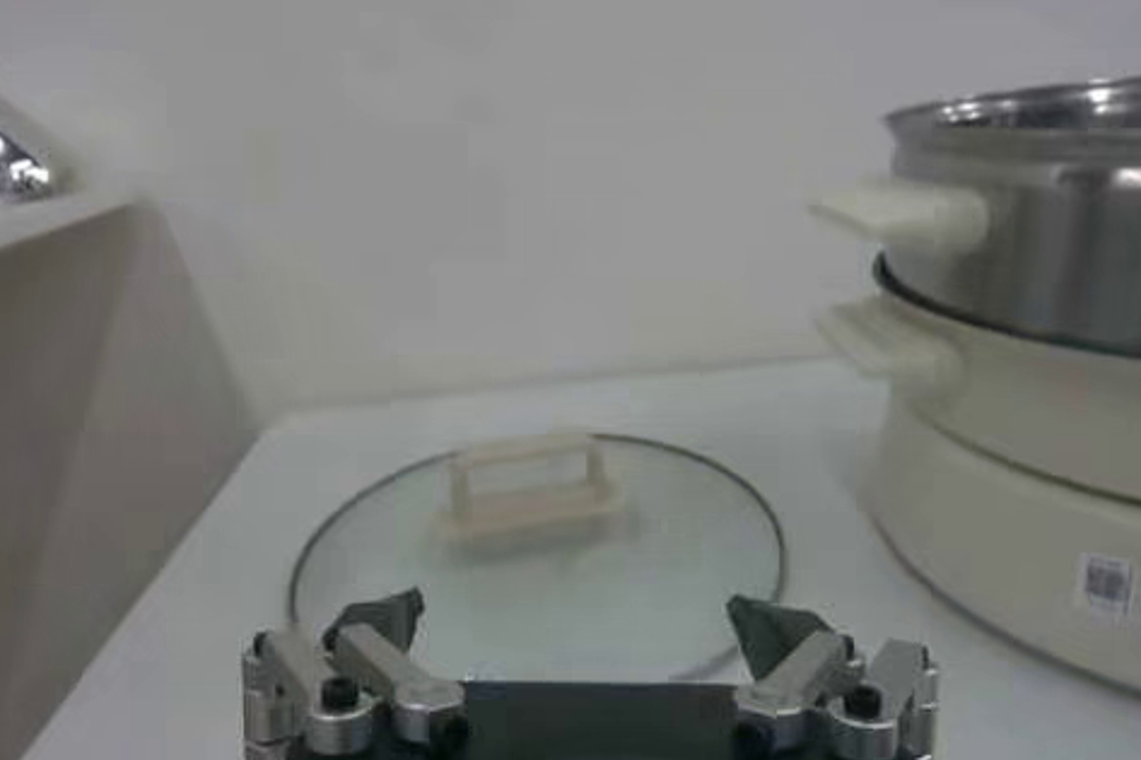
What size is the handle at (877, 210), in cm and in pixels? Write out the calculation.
Actual span ~ 7.1 cm
Edge pixels: (817, 200), (988, 229)
Span in pixels = sqrt((988 - 817)**2 + (229 - 200)**2) = 173 px
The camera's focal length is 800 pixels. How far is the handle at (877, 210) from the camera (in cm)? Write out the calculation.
Depth = focal length * actual span / span in pixels = 800 * 7.1 / 173 = 32.8 cm
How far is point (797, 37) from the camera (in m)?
0.583
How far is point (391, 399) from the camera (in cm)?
69.6
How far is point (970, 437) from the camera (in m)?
0.337
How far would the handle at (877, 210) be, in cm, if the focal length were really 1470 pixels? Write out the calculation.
Depth = focal length * actual span / span in pixels = 1470 * 7.1 / 173 = 60.3 cm
